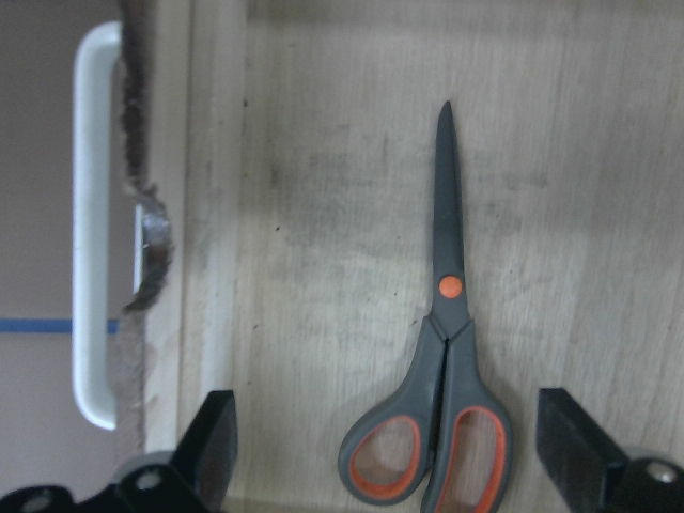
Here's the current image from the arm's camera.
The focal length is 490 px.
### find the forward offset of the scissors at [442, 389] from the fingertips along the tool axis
Roughly 5.6 centimeters

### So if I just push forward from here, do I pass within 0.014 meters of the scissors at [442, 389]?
No

